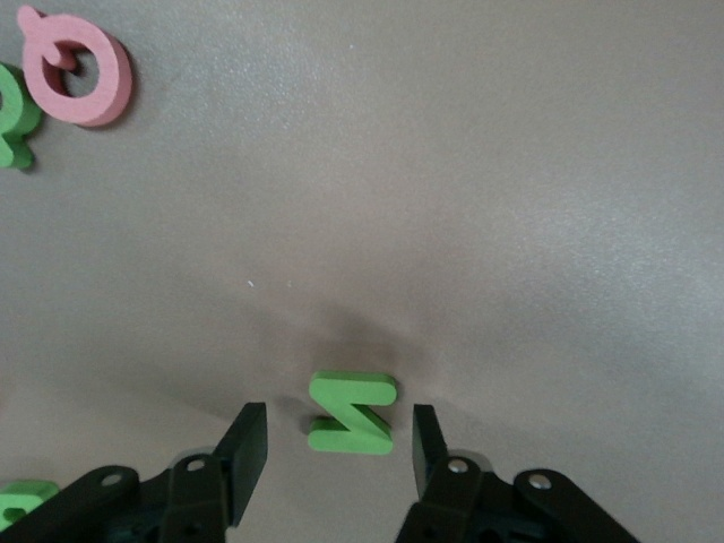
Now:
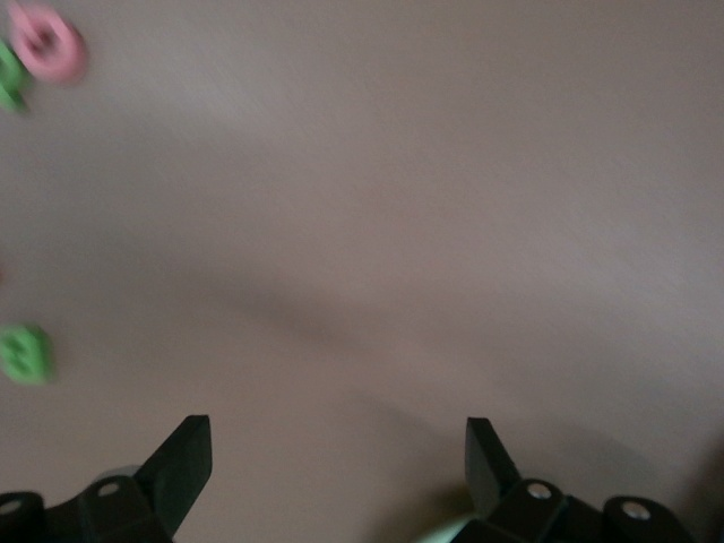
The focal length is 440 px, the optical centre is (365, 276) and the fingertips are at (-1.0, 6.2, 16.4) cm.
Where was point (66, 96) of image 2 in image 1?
[100, 145]
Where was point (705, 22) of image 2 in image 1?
out of view
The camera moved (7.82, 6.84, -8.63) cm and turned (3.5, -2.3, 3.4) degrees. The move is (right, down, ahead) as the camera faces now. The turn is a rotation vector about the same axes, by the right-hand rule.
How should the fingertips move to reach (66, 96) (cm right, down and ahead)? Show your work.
In image 1: (100, 145)
Lens distortion: small
Corrected for the turn = (100, 145) rotated by (-3.5, 2.3, -3.4) degrees = (121, 191)
Disparity in y = 191 - 96 = 95 px
Pixels from centre = 191 - 276 = -85 px
Depth = (focal length * move down - pixels from centre * move ahead) / disparity = (440 * 6.84 - (-85) * (-8.63)) / 95 = (3009.6 - 733.55) / 95 = 2276.05 / 95 = 24.0 cm
Right of the camera ≈ -16.5 cm
Down from the camera ≈ -9.9 cm
From the fingertips = (right, down, depth) - fingertips = (-16.5, -9.9, 24.0) - (-1.0, 6.2, 16.4) = (-15.5, -16.1, 7.6) cm
Between the fingers? no
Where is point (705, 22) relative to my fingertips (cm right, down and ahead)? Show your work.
In image 1: out of view, so can't triangulate
Depth by eye ≈ 21.5 cm
Right of the camera = (x - centre x) * depth / focal length = (705 - 365) * 21.5 / 440 = 16.6 cm
Down from the camera = (y - centre y) * depth / focal length = (22 - 276) * 21.5 / 440 = -12.4 cm
From the fingertips = (right, down, depth) - fingertips = (16.6, -12.4, 21.5) - (-1.0, 6.2, 16.4) = (17.6, -18.6, 5.1) cm
Between the fingers? no
